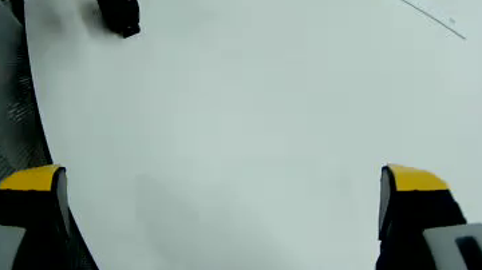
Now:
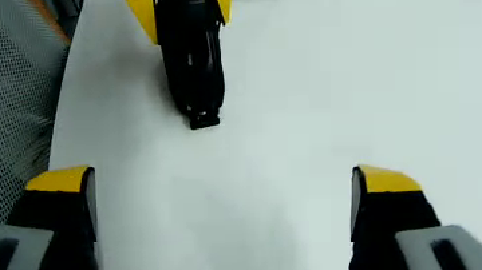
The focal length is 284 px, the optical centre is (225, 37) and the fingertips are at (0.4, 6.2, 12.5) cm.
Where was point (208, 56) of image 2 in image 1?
out of view
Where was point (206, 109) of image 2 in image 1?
[130, 25]
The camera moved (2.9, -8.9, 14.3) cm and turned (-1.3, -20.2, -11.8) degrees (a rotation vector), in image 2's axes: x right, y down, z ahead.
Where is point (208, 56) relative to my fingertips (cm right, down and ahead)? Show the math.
In image 1: out of view, so can't triangulate
Depth ≈ 20.5 cm
Right of the camera = (x - centre x) * depth / focal length = (208 - 225) * 20.5 / 284 = -1.2 cm
Down from the camera = (y - centre y) * depth / focal length = (56 - 37) * 20.5 / 284 = 1.4 cm
From the fingertips = (right, down, depth) - fingertips = (-1.2, 1.4, 20.5) - (0.4, 6.2, 12.5) = (-1.6, -4.8, 8.0) cm
Would closing now pinch that exact spot? no
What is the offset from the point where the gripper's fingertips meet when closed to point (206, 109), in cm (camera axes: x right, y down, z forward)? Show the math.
In image 1: (130, 25)
Lens distortion: small
Corrected for the turn = (130, 25) rotated by (1.3, 20.2, 11.8) degrees = (238, 11)
Parallax in y = 11 - 109 = -98 px
Pixels from centre = 11 - 37 = -26 px
Depth = (focal length * move down - pixels from centre * move ahead) / parallax = (284 * (-8.9) - (-26) * 14.3) / (-98) = (-2527.6 - (-371.8)) / (-98) = -2155.8 / (-98) = 22.0 cm
Right of the camera ≈ -1.5 cm
Down from the camera ≈ 5.8 cm
From the fingertips = (right, down, depth) - fingertips = (-1.5, 5.8, 22.0) - (0.4, 6.2, 12.5) = (-1.9, -0.4, 9.5) cm
Would closing now pinch that exact spot? no
